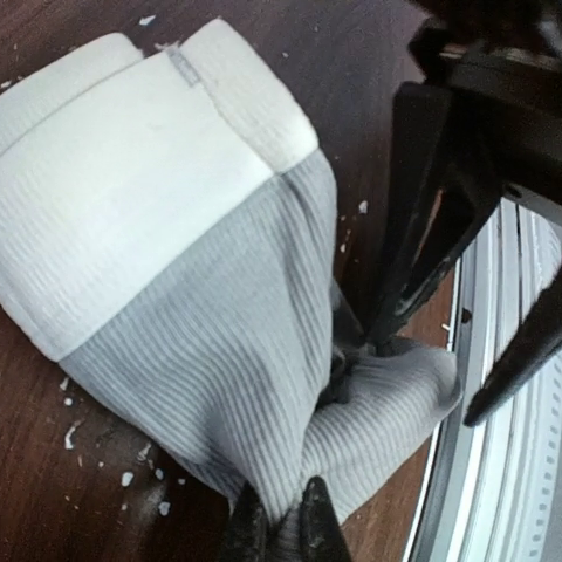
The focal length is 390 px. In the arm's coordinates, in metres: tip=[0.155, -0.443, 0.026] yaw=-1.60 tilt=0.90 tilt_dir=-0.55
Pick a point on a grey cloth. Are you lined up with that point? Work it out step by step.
Grey cloth: at (212, 362)
Going straight down, the gripper lands at: (255, 483)
Gap right in the image ≈ -0.026 m
Gap up in the image ≈ 0.031 m
Image right, in the arm's axes = (cos(yaw), sin(yaw)) = (cos(-1.60), sin(-1.60)) = (-0.029, -1.000)
Image up, in the arm's axes = (-sin(yaw), cos(yaw)) = (1.000, -0.029)
Move = gap right * image right + gap up * image up = -0.026 * (-0.029, -1.000) + 0.031 * (1.000, -0.029) = (0.032, 0.025) m
Target = tip + move = (0.155, -0.443) + (0.032, 0.025) = (0.187, -0.418) m
Distance to move = sqrt(0.032^2 + 0.025^2) = 0.041 m
Lined up (within 0.02 m)? 0.041 >= 0.02, so no
